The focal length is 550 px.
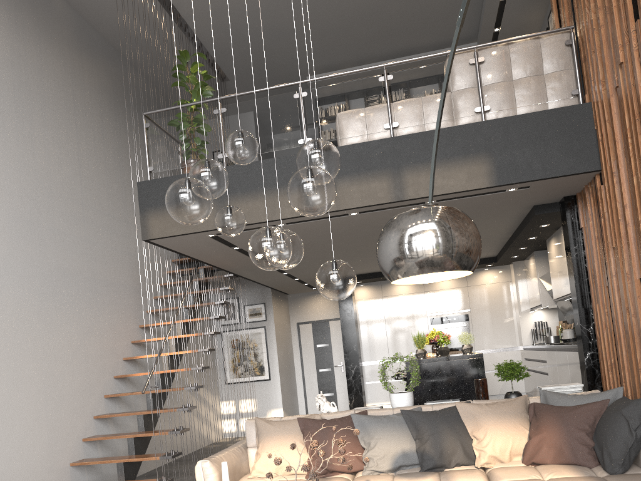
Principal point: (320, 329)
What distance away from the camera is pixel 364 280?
31.0 ft

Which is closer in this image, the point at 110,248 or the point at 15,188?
the point at 15,188

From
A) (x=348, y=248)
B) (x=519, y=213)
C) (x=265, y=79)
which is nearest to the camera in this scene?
(x=519, y=213)

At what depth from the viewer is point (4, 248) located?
17.3 ft

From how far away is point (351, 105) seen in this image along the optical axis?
5.23 meters

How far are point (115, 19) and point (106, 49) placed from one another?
51 centimetres

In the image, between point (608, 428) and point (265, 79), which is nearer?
point (608, 428)

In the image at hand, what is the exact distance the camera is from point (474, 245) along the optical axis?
1.58 meters

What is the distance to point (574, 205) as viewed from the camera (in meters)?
5.48

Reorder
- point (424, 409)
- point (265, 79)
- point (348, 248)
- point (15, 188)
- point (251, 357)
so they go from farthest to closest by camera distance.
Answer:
point (251, 357) > point (265, 79) > point (348, 248) > point (15, 188) > point (424, 409)

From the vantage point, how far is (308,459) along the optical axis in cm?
428

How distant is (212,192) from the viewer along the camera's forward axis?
2983 millimetres

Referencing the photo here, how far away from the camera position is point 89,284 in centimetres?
657

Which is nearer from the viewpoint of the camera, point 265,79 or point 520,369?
point 520,369

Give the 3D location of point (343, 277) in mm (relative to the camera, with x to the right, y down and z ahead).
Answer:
(127, -290, 3056)

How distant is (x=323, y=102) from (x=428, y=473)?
357cm

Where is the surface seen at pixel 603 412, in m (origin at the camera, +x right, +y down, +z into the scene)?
(1.97, 0.57, 3.81)

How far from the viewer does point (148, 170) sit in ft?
18.4

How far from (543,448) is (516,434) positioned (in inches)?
9.1

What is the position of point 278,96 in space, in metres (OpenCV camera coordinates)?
(-0.41, -2.28, 5.37)

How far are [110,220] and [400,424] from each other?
494cm

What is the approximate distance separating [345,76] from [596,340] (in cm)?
587

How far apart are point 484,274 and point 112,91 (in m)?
6.44
